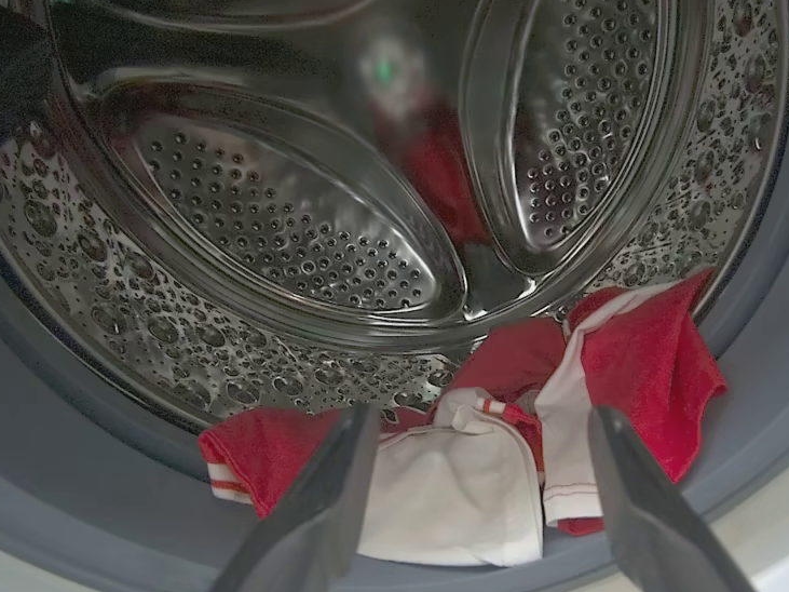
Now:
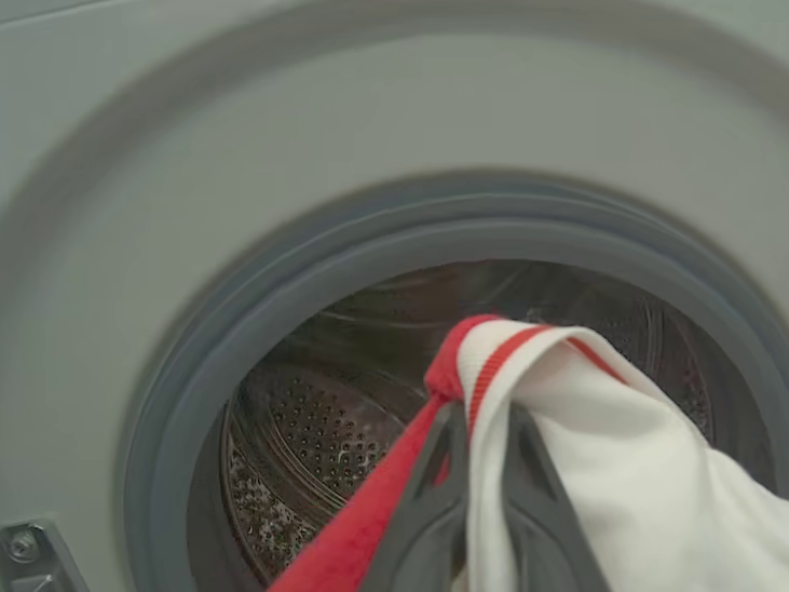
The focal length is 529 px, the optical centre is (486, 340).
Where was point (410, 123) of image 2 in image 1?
out of view
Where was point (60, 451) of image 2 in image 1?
out of view
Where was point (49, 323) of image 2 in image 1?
out of view
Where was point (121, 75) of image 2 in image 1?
out of view
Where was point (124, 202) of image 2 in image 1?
out of view
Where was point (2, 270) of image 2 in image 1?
out of view
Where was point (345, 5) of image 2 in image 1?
out of view
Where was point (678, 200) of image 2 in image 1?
out of view
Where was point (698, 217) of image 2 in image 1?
out of view
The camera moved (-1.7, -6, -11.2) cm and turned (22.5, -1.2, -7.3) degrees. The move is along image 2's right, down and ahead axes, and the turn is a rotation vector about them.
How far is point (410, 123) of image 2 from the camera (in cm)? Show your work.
Same point in image 1: out of view, so can't triangulate
Depth ~ 18.4 cm
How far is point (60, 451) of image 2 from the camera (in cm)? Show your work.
Same point in image 1: out of view, so can't triangulate
Depth ~ 20.1 cm
